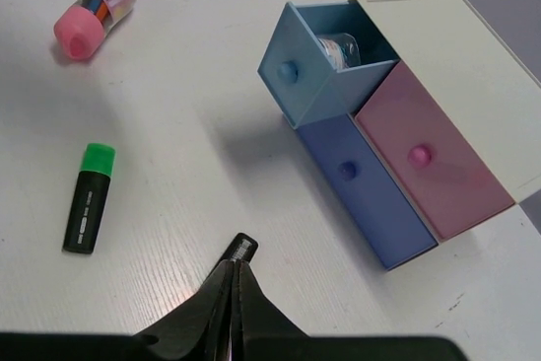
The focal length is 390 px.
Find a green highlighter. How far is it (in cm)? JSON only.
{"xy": [96, 172], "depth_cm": 34.5}
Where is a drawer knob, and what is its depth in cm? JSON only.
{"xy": [288, 71], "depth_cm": 33.2}
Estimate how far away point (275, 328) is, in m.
0.084
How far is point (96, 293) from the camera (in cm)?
31.6
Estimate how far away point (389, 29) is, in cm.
34.0
